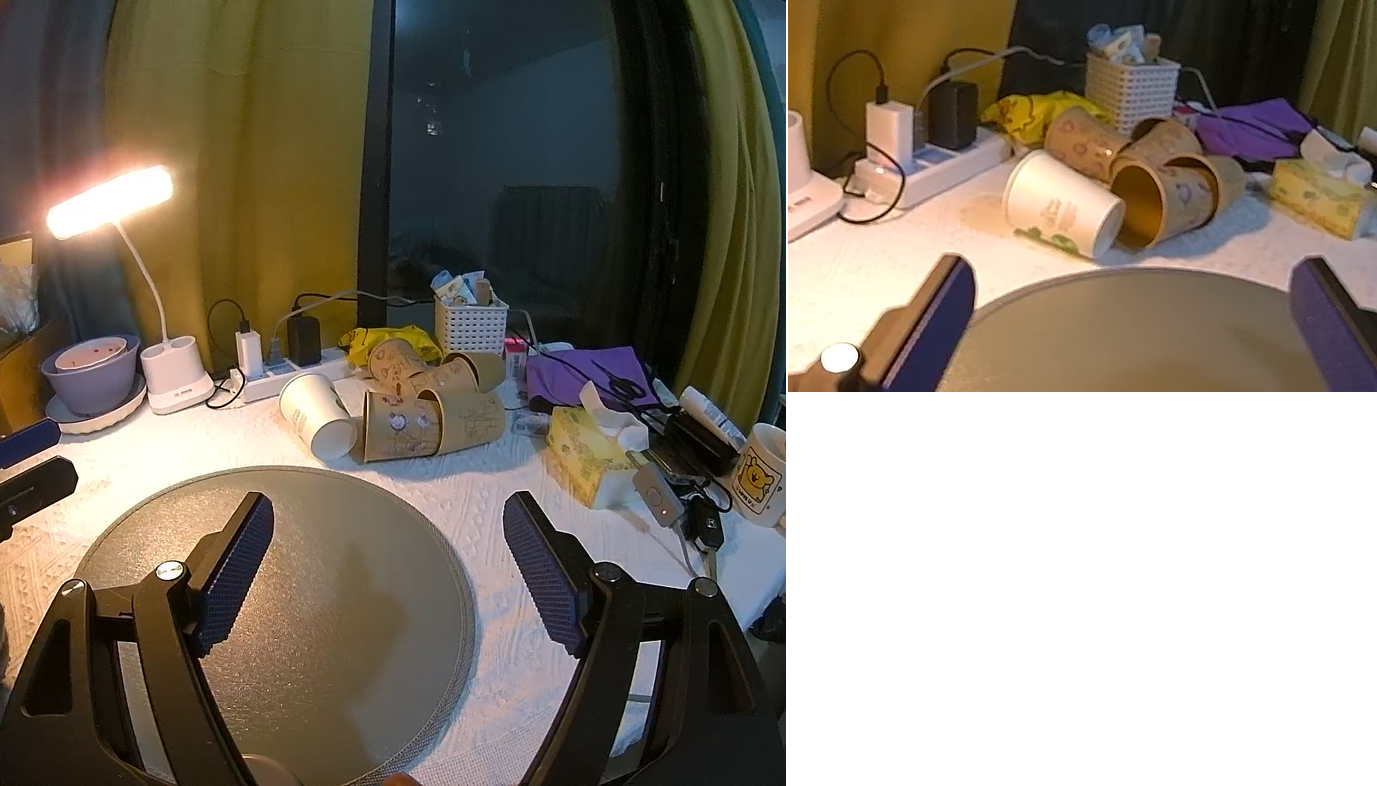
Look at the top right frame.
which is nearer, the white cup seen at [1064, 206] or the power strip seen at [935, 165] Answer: the white cup
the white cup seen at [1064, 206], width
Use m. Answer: 0.062 meters
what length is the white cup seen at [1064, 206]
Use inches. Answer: 3.7 inches
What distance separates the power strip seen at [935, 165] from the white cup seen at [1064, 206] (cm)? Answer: 15.5 centimeters
